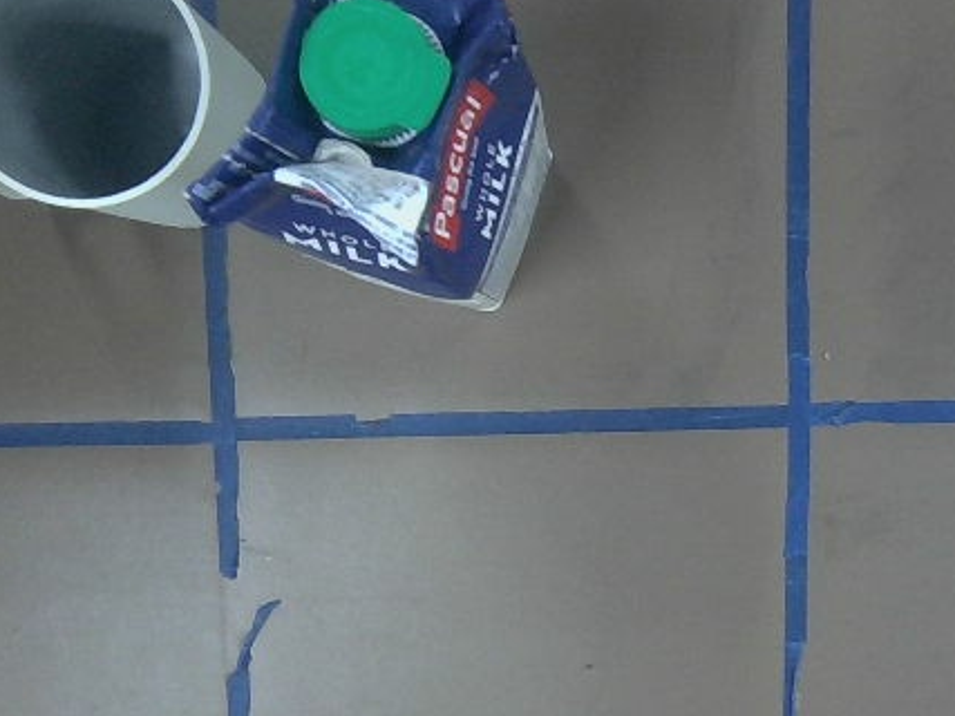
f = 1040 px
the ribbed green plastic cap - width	3 cm.
